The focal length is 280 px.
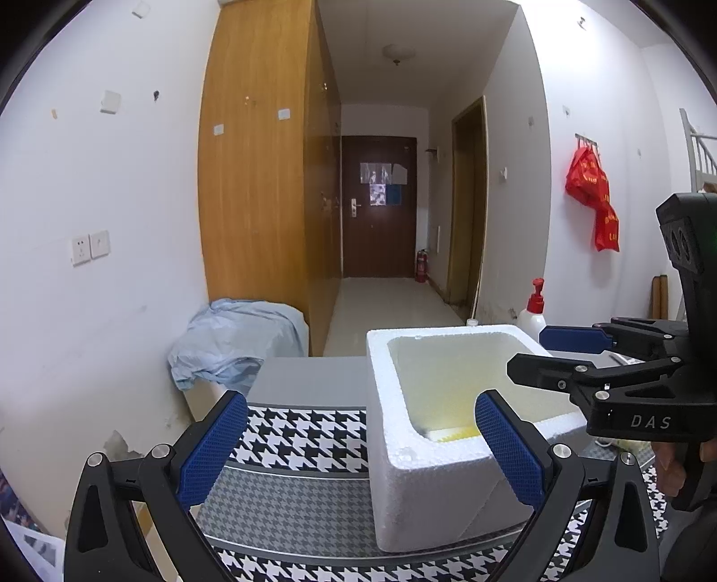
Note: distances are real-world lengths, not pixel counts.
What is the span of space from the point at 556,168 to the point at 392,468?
5.200 feet

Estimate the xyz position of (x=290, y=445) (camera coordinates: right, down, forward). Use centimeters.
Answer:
(-9.4, 17.8, 32.9)

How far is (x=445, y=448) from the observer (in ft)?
0.45

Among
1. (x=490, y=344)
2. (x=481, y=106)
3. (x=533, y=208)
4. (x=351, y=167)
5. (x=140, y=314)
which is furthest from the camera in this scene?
(x=351, y=167)

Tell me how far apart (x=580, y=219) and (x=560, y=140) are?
0.46m

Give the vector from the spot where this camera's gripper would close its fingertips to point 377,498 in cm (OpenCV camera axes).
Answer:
(1.4, 12.6, 6.8)

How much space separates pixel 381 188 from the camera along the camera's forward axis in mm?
3495

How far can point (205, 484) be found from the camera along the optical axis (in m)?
0.07

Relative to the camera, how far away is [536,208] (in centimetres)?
124.7

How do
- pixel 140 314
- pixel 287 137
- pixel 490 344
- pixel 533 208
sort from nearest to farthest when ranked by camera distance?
pixel 490 344
pixel 140 314
pixel 287 137
pixel 533 208

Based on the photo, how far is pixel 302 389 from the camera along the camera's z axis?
0.45m

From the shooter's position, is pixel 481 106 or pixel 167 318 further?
pixel 481 106

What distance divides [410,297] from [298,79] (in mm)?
2574

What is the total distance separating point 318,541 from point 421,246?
3868 millimetres

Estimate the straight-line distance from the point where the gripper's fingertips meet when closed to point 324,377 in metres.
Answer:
0.37

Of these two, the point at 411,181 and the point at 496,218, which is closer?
the point at 496,218

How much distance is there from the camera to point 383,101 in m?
2.93

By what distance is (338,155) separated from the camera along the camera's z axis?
9.946 feet

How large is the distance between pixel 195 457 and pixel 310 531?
0.23 m

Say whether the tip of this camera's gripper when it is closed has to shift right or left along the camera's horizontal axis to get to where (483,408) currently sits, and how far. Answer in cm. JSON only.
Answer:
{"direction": "right", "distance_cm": 5.1}

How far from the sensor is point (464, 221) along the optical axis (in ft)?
8.48

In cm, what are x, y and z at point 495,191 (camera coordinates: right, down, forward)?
(98.0, -87.2, 170.2)

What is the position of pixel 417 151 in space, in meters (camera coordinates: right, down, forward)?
(0.786, -2.204, 3.284)

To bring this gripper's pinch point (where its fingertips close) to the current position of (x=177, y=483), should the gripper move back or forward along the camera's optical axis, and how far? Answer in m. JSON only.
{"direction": "back", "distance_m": 0.076}

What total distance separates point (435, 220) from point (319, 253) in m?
2.06

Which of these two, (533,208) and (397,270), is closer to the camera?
(533,208)

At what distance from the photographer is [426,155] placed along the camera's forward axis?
329.8 cm
